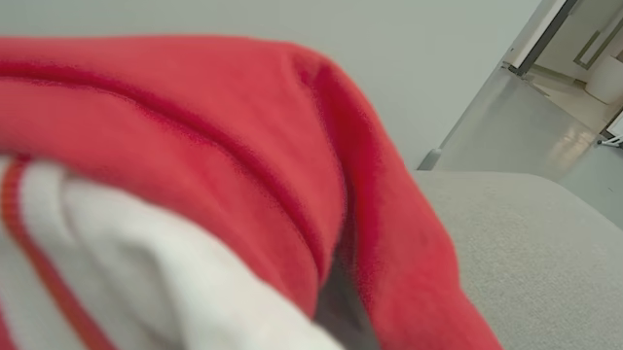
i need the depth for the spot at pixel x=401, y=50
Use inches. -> about 33.8 in
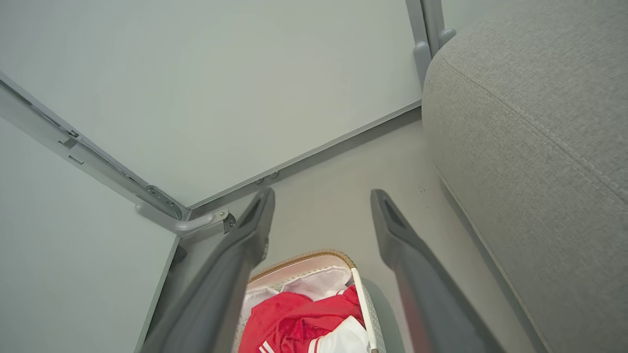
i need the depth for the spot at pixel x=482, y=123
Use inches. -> about 10.6 in
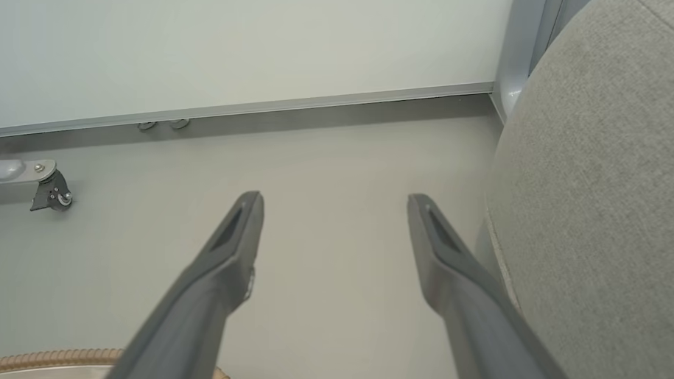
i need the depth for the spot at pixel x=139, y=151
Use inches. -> about 27.2 in
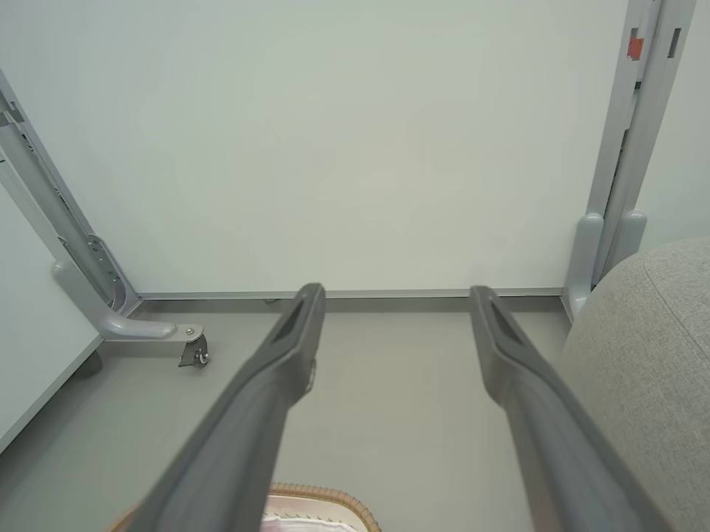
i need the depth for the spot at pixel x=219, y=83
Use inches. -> about 23.2 in
